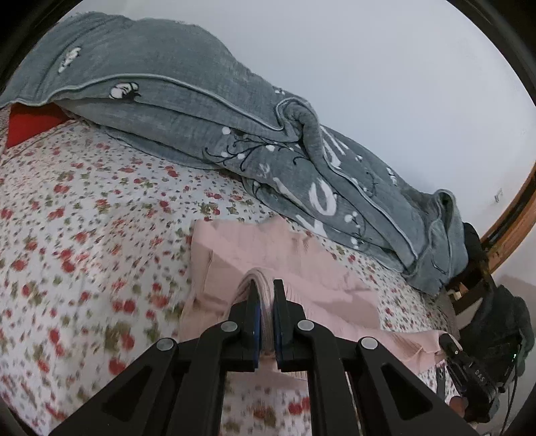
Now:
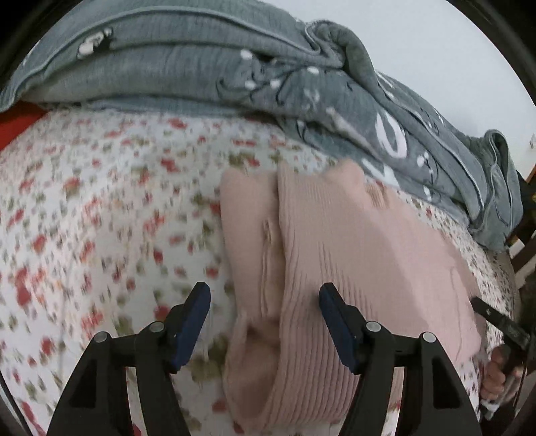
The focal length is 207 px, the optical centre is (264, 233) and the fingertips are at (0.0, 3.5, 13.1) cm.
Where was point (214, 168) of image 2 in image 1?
[191, 212]
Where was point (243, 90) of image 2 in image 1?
[219, 157]
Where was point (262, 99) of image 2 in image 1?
[231, 165]
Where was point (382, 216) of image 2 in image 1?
[300, 257]
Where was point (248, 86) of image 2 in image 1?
[223, 155]
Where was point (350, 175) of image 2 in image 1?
[278, 227]
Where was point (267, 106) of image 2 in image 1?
[233, 170]
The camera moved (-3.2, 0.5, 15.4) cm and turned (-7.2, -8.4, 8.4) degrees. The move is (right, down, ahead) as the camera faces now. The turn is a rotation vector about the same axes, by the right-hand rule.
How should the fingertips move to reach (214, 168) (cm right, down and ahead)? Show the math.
Match in image 1: (191, 212)
Lens distortion: too large to triangulate
Estimated depth ≈ 21.7 cm
Right of the camera ≈ -5.6 cm
Down from the camera ≈ -7.2 cm
Offset = (right, down, depth) − fingertips = (-5.6, -7.2, 21.7) − (0.0, 3.5, 13.1) = (-5.6, -10.7, 8.6) cm
Would the fingertips close on that exact spot? no
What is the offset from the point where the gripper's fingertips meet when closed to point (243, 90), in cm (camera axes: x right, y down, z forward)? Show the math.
Match in image 1: (219, 157)
Lens distortion: too large to triangulate
Estimated depth ≈ 24.6 cm
Right of the camera ≈ -3.1 cm
Down from the camera ≈ -20.6 cm
Offset = (right, down, depth) − fingertips = (-3.1, -20.6, 24.6) − (0.0, 3.5, 13.1) = (-3.1, -24.1, 11.5) cm
Would the fingertips close on that exact spot? no
